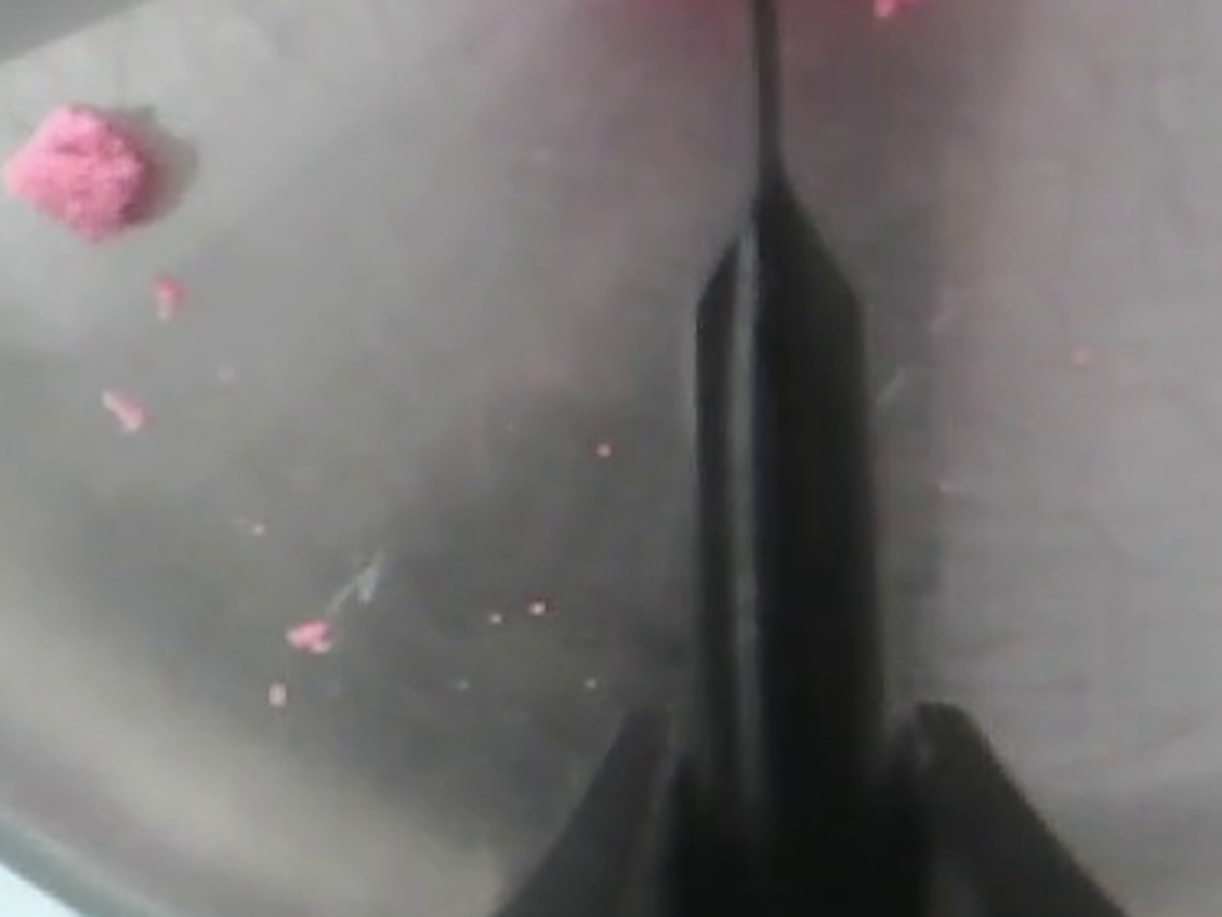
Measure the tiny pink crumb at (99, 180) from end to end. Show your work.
Actual size ≈ 1.0 cm
Endpoints: (31, 139), (147, 208)
Size in pixels = √((147 - 31)² + (208 - 139)²) = 135 px
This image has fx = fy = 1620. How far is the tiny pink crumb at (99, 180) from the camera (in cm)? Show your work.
Depth = focal length · actual size / size in pixels = 1620 · 1.0 / 135 = 12.0 cm
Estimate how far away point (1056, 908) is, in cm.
8.9
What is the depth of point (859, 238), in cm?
12.9
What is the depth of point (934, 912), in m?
0.092
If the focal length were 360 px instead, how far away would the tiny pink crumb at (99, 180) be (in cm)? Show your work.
Depth = focal length · actual size / size in pixels = 360 · 1.0 / 135 = 2.7 cm
